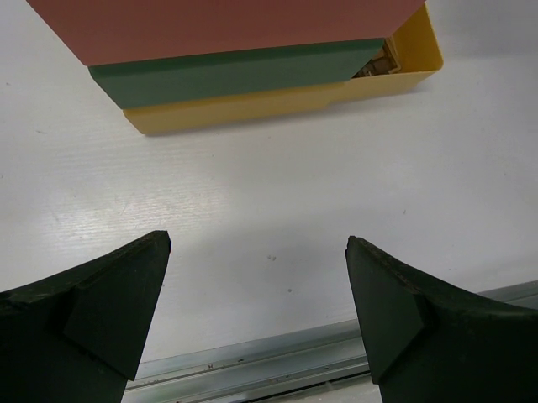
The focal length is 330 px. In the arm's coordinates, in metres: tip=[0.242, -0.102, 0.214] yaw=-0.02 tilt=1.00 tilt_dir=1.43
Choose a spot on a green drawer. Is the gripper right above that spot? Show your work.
Green drawer: pixel (135, 84)
Spot straight below the gripper: (230, 240)
Error right in the picture: about -0.072 m
Error up in the picture: about 0.102 m
Picture right, in the arm's axes = (cos(yaw), sin(yaw)) = (cos(-0.02), sin(-0.02)) = (1.000, -0.020)
Picture up, in the arm's axes = (-sin(yaw), cos(yaw)) = (0.020, 1.000)
Move = error right * picture right + error up * picture up = -0.072 * (1.000, -0.020) + 0.102 * (0.020, 1.000) = (-0.070, 0.103) m
New position = tip + move = (0.242, -0.102) + (-0.070, 0.103) = (0.172, 0.001) m
Distance to move = sqrt((-0.070)^2 + 0.103^2) = 0.125 m
Lined up (within 0.02 m)? 0.125 >= 0.02, so no
